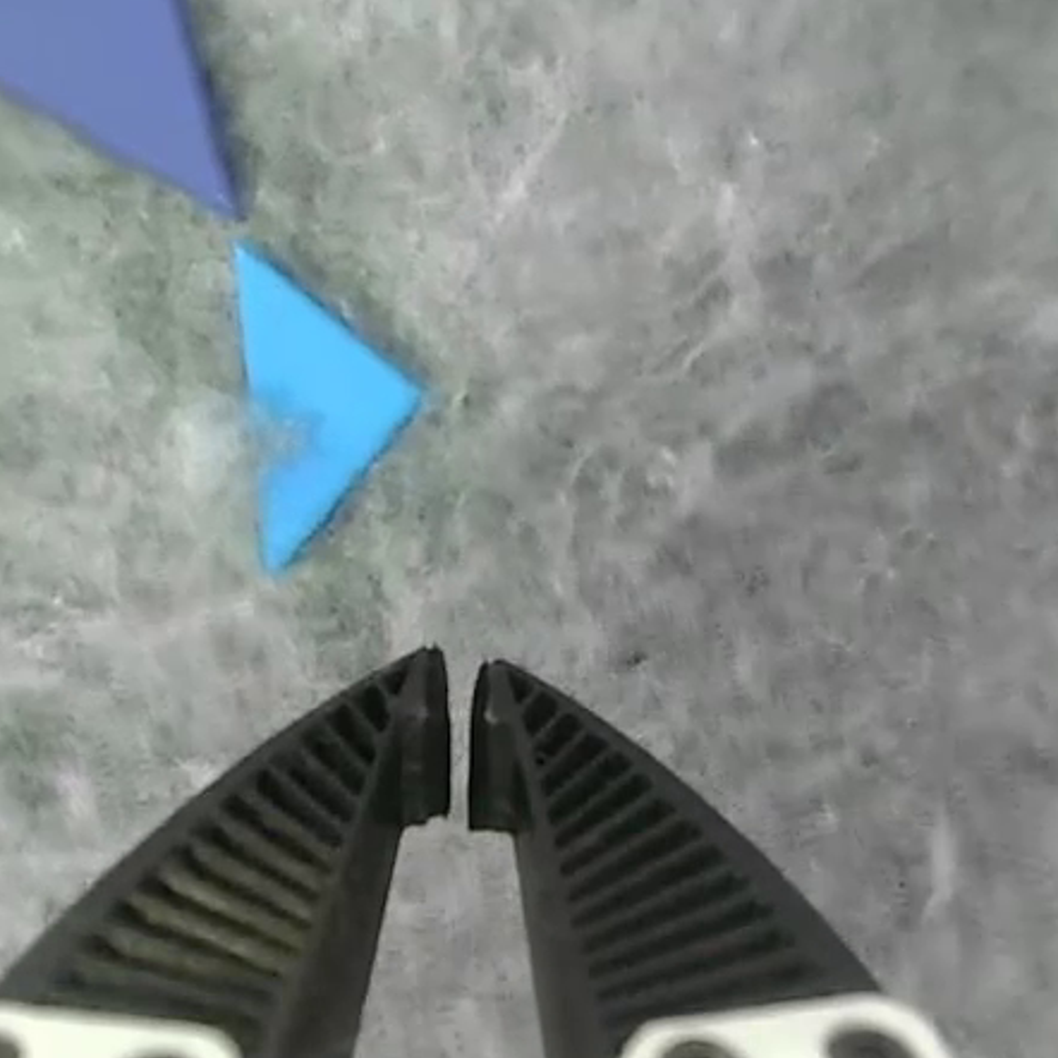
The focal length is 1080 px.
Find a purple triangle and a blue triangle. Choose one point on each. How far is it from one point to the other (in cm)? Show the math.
Purple triangle: pixel (58, 37), depth ≈ 15.1 cm
Blue triangle: pixel (309, 420), depth ≈ 15.5 cm
Difference in the image plane ≈ 6.3 cm
Depth difference = 15.5 − 15.1 = 0.4 cm
Straight-line distance = √(difference in the image plane² + depth difference²) = √(6.3² + 0.4²) = 6.3 cm
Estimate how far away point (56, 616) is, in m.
0.161
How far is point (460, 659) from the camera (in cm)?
16.2
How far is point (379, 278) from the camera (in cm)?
16.0
